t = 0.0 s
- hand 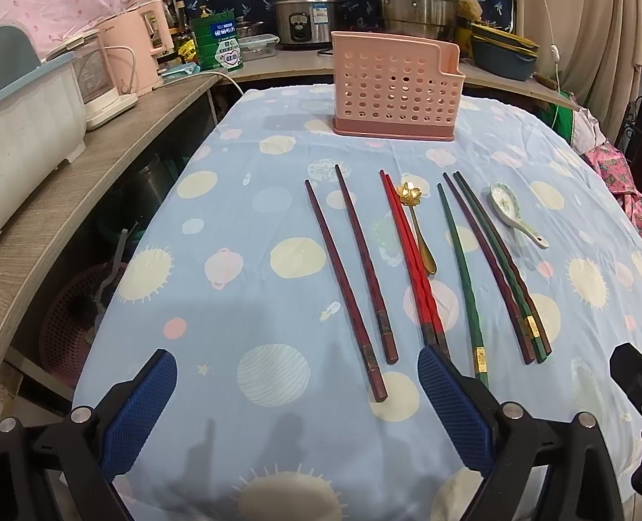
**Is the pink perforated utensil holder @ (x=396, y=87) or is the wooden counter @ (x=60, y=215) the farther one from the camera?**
The pink perforated utensil holder

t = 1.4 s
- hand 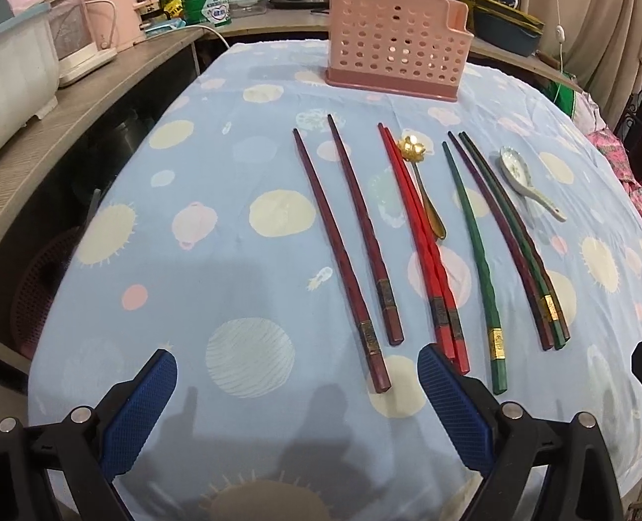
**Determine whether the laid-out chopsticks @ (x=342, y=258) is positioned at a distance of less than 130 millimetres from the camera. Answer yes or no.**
No

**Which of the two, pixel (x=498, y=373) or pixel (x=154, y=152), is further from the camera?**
Pixel (x=154, y=152)

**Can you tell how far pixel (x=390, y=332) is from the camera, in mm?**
165 millimetres

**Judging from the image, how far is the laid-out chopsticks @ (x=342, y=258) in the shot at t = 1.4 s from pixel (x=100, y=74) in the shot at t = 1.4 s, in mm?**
552 millimetres

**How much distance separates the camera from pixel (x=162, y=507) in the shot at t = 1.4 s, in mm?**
101 millimetres

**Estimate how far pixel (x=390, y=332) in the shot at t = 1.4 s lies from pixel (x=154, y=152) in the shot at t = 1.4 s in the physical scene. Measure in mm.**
270 millimetres

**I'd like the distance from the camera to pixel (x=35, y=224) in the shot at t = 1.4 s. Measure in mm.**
439 millimetres

